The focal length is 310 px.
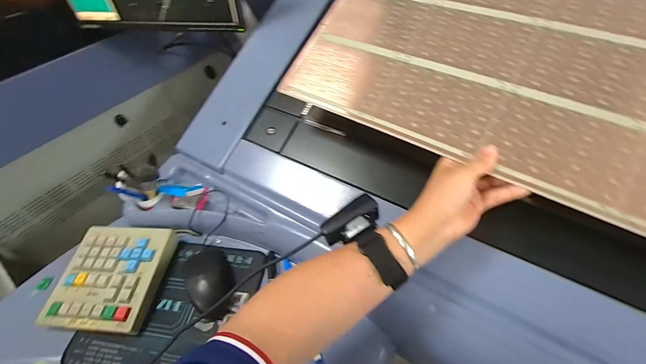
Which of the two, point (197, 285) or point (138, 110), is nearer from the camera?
point (197, 285)

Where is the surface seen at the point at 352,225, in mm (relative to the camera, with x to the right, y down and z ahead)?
(32, 48, 336)

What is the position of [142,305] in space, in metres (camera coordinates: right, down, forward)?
(-0.268, 0.183, 0.452)

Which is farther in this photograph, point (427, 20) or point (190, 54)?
point (190, 54)

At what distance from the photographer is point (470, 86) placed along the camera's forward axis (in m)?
0.391

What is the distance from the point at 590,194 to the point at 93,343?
0.662 meters

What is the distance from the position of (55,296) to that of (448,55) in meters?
0.681

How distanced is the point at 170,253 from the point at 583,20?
0.680 meters

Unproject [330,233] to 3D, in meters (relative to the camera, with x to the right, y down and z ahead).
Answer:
(0.008, 0.057, 0.337)

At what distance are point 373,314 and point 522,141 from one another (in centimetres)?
28.5

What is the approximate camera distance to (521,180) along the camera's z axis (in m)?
0.340

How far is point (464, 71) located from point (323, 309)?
0.343m

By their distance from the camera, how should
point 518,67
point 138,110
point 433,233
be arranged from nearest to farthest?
point 433,233, point 518,67, point 138,110

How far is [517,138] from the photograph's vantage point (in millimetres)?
352

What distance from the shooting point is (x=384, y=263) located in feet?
0.996

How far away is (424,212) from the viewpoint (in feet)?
1.060

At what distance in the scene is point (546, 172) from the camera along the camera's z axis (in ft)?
1.095

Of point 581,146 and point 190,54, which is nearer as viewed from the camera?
point 581,146

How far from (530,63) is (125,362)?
674 mm

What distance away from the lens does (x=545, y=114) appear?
1.160ft

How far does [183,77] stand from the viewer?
100.3 cm

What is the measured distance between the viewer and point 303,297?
0.286 meters

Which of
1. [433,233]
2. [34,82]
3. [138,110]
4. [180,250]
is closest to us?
[433,233]
